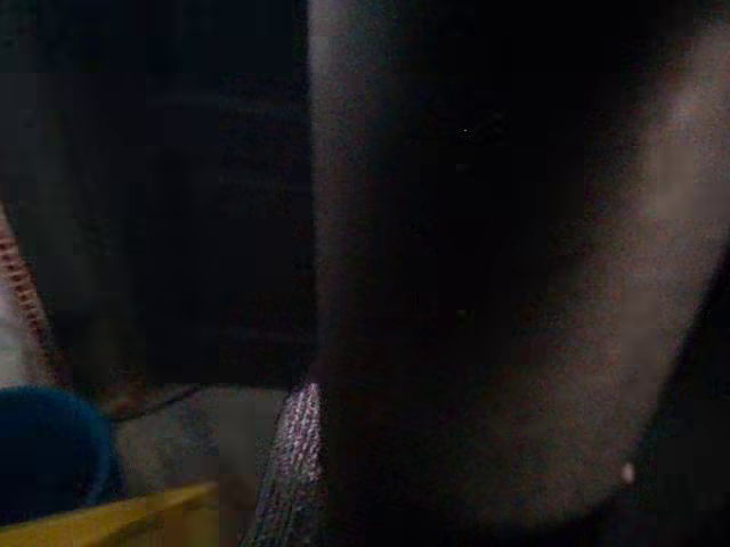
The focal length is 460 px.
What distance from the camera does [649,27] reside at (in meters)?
0.033

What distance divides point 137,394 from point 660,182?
95.5cm

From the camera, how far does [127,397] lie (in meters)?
0.838

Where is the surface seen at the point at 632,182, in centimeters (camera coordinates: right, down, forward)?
(2.6, -0.8, 4.6)

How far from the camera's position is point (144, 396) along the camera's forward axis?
0.849 metres

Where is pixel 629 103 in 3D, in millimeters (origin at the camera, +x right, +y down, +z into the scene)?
(24, -15, 43)

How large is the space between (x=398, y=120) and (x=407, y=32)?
14 mm

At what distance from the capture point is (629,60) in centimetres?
4.2

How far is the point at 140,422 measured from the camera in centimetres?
81.0

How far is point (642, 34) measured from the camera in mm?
33

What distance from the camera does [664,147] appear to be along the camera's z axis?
0.045 m

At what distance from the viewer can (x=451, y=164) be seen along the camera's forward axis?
46mm

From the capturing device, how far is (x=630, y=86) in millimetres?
42

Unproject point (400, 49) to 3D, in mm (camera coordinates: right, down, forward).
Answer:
(3, -23, 49)
